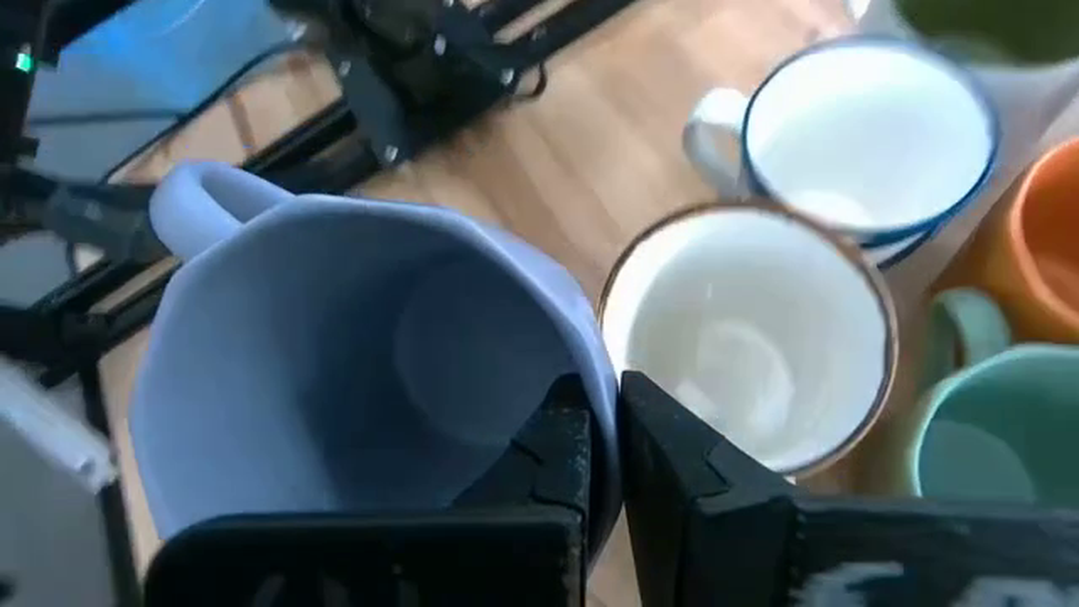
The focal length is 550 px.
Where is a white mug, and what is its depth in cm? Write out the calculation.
Location: (864, 127)
Edge pixels: (756, 92), (978, 190)
Apparent size = sqrt((978 - 756)^2 + (190 - 92)^2) = 243 px
Real size: about 8.3 cm
Distance = focal length * real size / apparent size = 550 * 8.3 / 243 = 18.8 cm
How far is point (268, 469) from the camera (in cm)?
11.7
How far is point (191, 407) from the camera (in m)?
0.105
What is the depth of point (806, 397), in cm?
16.8
